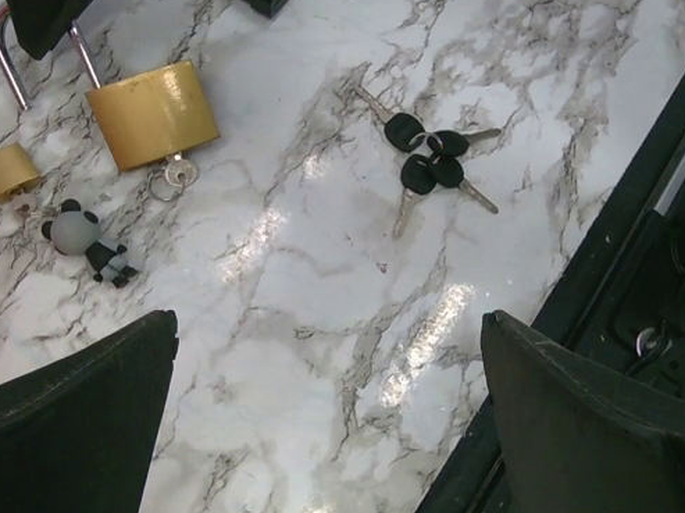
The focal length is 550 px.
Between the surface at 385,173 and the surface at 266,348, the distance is 14.6 centimetres.
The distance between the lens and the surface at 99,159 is 34.8 centimetres.
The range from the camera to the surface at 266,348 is 34.3 centimetres.
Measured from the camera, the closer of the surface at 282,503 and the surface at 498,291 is the surface at 282,503.
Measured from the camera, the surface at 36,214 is 32.5 centimetres away.
